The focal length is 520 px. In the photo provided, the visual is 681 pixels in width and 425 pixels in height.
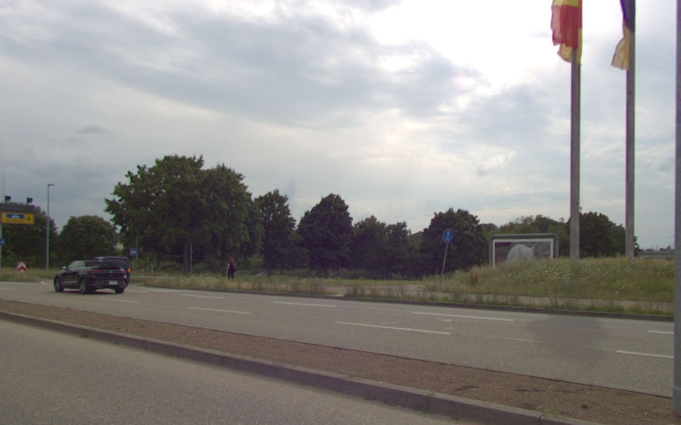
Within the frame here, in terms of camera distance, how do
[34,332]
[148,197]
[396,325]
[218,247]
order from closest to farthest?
[34,332] → [396,325] → [148,197] → [218,247]

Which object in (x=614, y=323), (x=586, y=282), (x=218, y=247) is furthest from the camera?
(x=218, y=247)

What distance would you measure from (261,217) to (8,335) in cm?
5511

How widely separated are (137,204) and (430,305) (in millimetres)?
37797

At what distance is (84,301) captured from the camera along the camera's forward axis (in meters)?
20.3

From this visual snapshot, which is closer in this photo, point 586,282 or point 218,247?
point 586,282

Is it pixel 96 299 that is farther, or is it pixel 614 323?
pixel 96 299

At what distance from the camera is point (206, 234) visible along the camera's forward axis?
49990mm

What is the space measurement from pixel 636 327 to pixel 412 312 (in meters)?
6.21

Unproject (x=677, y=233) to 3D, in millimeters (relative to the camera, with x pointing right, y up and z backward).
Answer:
(2613, -161, -4059)

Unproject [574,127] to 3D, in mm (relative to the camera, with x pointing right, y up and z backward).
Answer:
(12851, 4533, -29036)

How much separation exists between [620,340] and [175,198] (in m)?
44.7

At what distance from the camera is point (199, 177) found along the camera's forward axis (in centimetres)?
5203

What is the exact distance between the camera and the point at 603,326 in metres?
12.4

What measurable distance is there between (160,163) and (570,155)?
40.6 metres

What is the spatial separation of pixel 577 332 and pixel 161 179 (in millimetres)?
45481

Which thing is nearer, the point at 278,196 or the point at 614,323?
the point at 614,323

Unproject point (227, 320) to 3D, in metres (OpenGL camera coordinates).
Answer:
(-2.88, -2.67, -13.07)

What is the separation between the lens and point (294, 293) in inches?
917

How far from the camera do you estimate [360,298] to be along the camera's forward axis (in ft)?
68.6

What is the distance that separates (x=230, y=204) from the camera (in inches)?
2235

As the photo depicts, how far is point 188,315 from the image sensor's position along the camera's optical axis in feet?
47.1

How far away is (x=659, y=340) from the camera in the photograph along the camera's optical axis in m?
9.70
